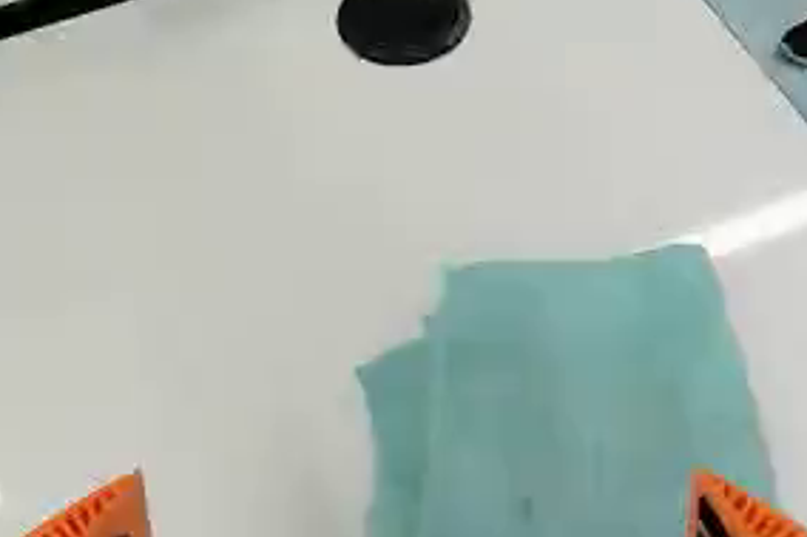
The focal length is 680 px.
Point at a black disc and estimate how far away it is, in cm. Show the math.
Location: (404, 15)
Edges: (339, 17), (467, 17)
Size in the image = 467 - 339 = 128 px
Actual size ~ 8.6 cm
Distance = focal length * actual size / size in the image = 680 * 8.6 / 128 = 45.7 cm
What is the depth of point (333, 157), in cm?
41.1
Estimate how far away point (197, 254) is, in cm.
38.7
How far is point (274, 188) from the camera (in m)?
0.404
